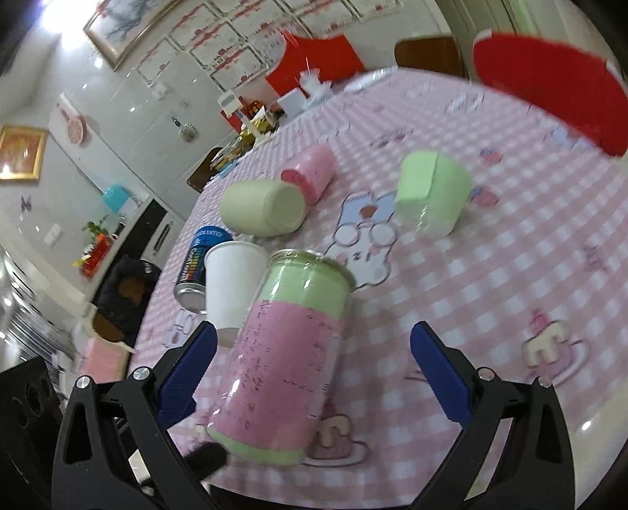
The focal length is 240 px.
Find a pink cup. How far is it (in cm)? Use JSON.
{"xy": [314, 177], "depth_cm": 29.7}
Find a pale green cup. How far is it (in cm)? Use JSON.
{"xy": [263, 208], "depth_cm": 25.9}
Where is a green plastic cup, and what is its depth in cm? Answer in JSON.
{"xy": [432, 192], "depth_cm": 14.5}
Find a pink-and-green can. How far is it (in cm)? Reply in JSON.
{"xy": [283, 365], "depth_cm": 12.1}
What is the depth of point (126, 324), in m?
0.812
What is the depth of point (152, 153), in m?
1.199
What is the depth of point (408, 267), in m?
0.183
